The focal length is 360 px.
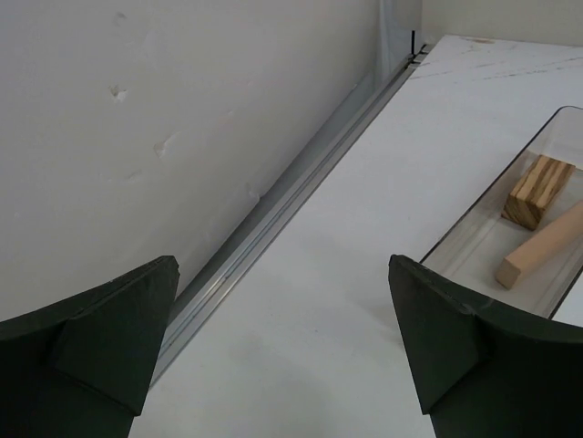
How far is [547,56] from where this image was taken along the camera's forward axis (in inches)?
17.81

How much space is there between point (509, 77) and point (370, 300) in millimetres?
355

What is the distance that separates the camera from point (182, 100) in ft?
1.02

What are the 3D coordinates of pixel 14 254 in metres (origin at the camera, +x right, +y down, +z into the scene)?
(-0.193, 0.021, 0.243)

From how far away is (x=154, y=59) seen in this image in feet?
0.90

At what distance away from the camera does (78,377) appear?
0.276ft

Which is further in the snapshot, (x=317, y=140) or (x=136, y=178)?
(x=317, y=140)

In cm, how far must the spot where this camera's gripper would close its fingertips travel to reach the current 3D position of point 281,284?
17.5

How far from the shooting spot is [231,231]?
0.44 meters

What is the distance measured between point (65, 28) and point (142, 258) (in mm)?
194

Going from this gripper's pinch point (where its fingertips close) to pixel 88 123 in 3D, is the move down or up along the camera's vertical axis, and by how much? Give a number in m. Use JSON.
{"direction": "up", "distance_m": 0.088}

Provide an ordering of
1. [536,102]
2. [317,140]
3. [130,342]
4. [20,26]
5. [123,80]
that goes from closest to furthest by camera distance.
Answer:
[130,342] < [20,26] < [123,80] < [536,102] < [317,140]

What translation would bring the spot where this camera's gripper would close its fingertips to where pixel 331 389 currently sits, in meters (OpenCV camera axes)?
(0.033, 0.103, 0.106)

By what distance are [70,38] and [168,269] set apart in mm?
183

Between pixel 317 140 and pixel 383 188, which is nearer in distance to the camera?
pixel 383 188

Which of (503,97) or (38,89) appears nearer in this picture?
(38,89)

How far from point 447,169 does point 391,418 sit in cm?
24.6

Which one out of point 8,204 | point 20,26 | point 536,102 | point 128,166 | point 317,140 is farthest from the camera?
point 317,140

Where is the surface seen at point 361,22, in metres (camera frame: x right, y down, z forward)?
(0.096, -0.287, 0.504)

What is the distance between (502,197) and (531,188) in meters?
0.02

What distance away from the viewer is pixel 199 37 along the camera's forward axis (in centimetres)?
30.0

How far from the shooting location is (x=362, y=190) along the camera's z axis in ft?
1.22

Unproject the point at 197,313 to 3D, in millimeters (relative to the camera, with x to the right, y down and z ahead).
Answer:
(-87, 80, 320)

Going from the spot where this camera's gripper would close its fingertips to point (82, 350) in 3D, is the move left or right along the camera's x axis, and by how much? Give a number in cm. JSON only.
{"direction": "left", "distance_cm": 4.6}

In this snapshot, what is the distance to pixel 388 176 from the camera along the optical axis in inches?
14.84

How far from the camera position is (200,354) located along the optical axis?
0.29 metres

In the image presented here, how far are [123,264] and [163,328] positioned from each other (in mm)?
213
